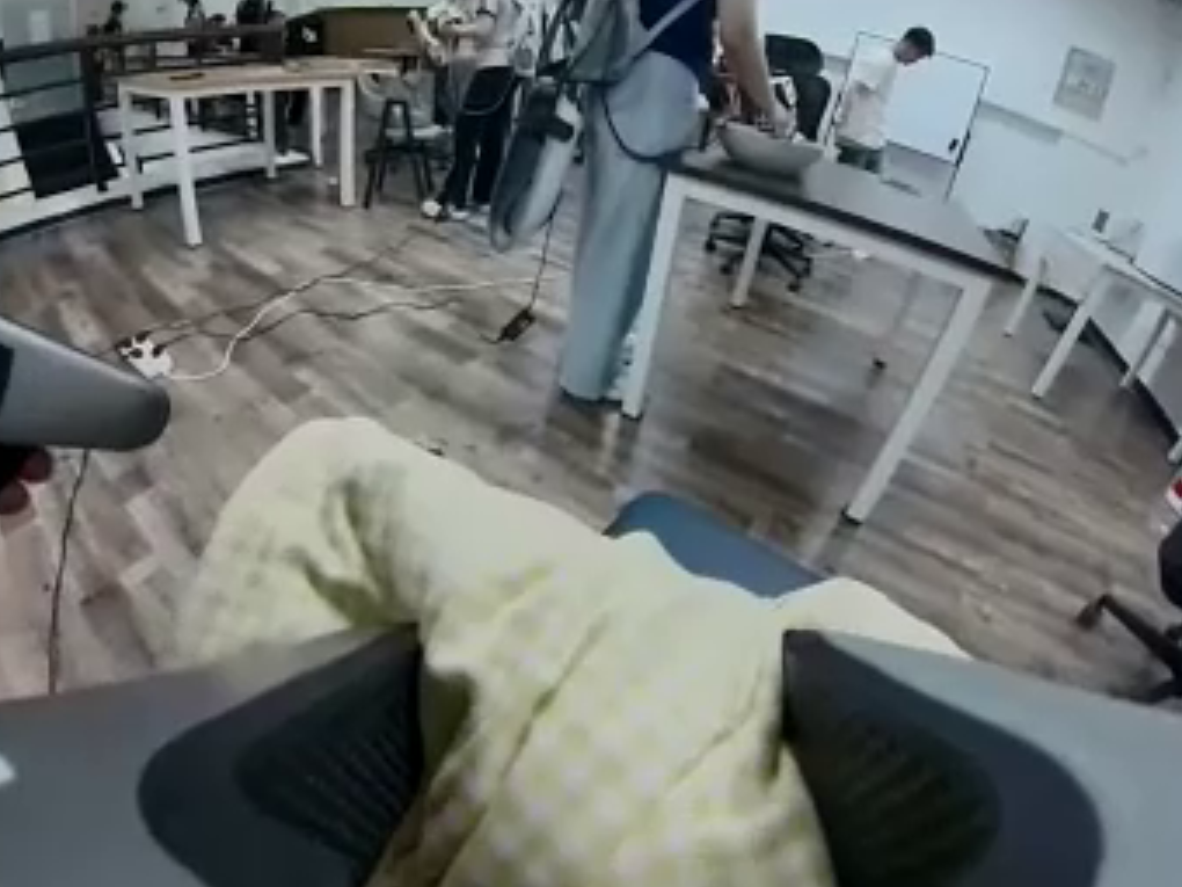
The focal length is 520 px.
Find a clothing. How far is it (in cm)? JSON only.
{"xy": [658, 99], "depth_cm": 110.6}
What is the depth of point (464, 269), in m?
2.12
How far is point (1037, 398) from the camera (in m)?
2.08
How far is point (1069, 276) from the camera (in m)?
2.31
